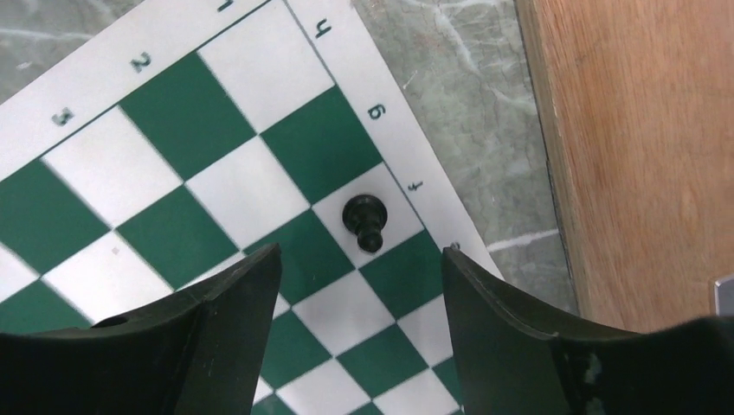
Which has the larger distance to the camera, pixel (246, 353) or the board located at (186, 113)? It would be the board located at (186, 113).
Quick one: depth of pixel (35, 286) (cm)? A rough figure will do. Maybe 16 centimeters.
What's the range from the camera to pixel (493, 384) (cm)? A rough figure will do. Maybe 8 centimeters.
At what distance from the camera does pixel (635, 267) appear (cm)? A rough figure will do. 18 centimeters from the camera.
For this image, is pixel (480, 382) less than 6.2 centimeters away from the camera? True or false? false
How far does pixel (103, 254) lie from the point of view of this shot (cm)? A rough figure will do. Depth: 16 centimeters.
